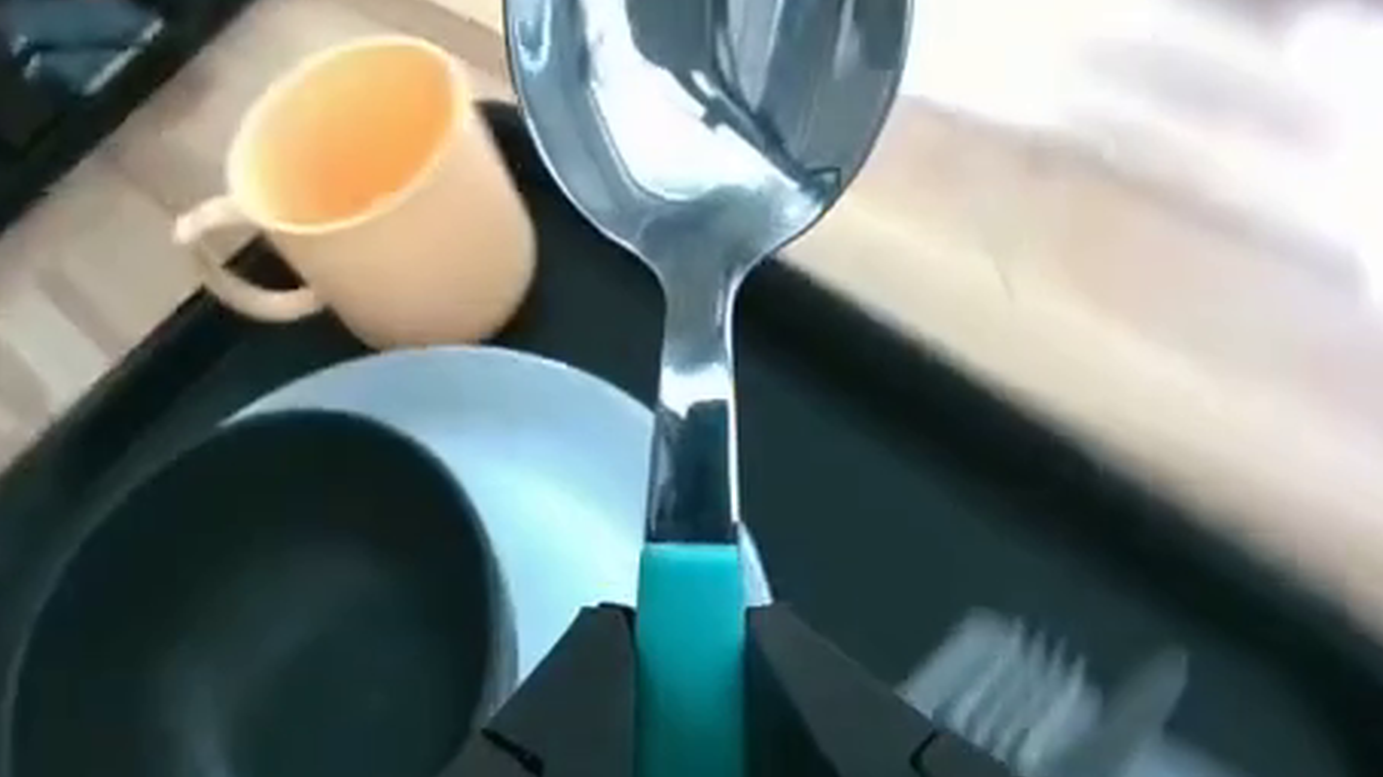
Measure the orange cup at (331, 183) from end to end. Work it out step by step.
Real size ≈ 10.1 cm
Edge pixels: (283, 80), (407, 346)
Apparent size = √((407 − 283)² + (346 − 80)²) = 293 px
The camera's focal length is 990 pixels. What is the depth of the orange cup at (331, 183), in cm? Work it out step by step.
Depth = focal length × real size / apparent size = 990 × 10.1 / 293 = 34.1 cm
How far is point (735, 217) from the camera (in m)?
0.117
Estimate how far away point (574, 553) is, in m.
0.341
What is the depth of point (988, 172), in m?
0.370
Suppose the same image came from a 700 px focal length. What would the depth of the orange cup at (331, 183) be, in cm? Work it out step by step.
Depth = focal length × real size / apparent size = 700 × 10.1 / 293 = 24.1 cm
